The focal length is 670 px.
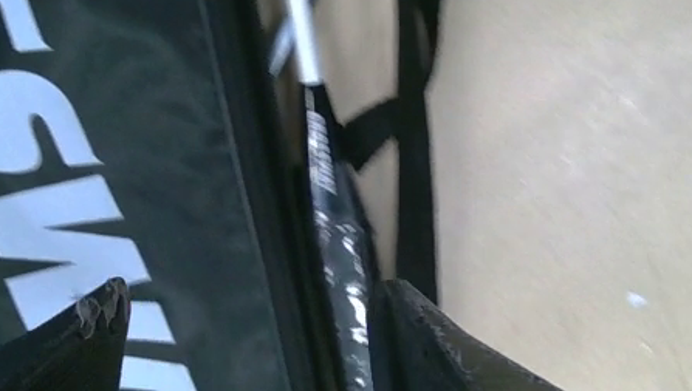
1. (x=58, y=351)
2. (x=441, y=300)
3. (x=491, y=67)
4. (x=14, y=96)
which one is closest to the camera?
(x=58, y=351)

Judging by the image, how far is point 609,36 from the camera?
242 mm

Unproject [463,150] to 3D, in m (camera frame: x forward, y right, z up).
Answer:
(0.251, 0.043, 0.017)

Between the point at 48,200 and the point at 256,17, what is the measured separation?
0.098 m

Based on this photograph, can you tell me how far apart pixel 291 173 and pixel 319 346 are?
2.44 inches

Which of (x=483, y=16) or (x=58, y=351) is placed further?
(x=483, y=16)

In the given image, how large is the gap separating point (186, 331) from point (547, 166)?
0.480ft

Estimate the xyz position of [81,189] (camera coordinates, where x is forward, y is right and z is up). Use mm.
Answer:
(229, -94, 2)

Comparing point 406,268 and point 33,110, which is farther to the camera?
point 406,268

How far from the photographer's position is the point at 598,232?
0.858 ft

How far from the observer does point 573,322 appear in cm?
27.1

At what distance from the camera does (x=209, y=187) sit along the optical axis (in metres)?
0.228

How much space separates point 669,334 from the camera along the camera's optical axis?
0.274 m

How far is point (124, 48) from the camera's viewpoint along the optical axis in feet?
0.718

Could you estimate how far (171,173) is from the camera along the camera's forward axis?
22.8 centimetres

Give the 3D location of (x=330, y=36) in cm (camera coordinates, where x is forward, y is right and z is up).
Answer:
(23.7, -0.6, 5.7)

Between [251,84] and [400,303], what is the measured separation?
11.5 centimetres

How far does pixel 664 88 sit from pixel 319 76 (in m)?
0.126

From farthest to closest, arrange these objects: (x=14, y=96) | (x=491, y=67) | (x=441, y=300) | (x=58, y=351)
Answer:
(x=441, y=300)
(x=491, y=67)
(x=14, y=96)
(x=58, y=351)

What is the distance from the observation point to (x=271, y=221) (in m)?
0.228

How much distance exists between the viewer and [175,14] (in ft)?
0.712

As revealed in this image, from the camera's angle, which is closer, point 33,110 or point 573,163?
point 33,110

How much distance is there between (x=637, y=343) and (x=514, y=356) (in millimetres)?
48
